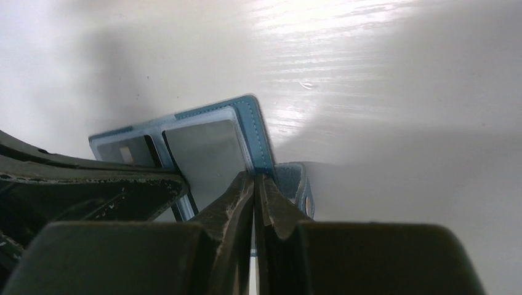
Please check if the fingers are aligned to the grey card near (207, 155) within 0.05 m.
yes
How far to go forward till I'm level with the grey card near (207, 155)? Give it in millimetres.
18
